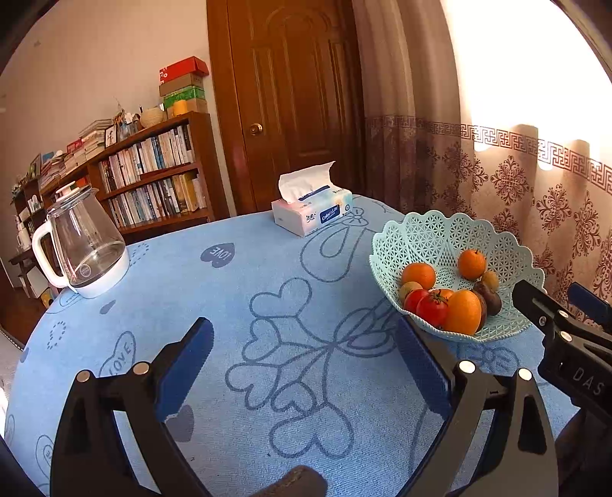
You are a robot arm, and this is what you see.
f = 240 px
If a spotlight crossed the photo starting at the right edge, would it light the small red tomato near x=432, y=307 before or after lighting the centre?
before

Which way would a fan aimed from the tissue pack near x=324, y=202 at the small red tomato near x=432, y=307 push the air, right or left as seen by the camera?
right

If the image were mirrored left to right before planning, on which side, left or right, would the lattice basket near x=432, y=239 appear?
left

